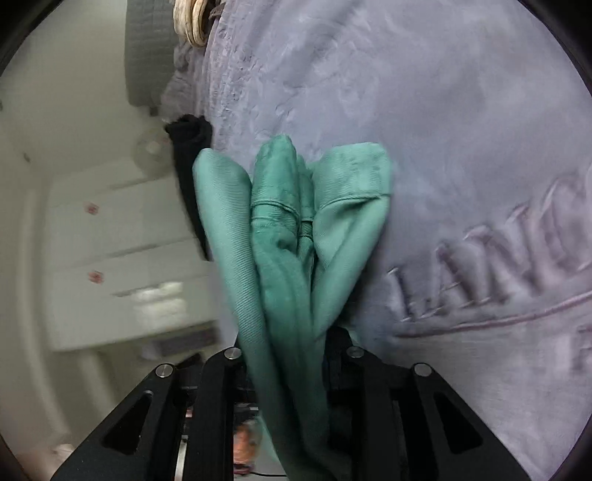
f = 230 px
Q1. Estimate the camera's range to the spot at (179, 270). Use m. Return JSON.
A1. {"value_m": 1.767}

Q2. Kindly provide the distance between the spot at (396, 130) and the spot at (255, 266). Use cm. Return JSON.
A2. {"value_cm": 7.9}

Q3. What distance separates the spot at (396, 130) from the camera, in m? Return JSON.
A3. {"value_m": 0.076}

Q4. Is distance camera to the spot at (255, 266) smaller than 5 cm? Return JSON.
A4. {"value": false}

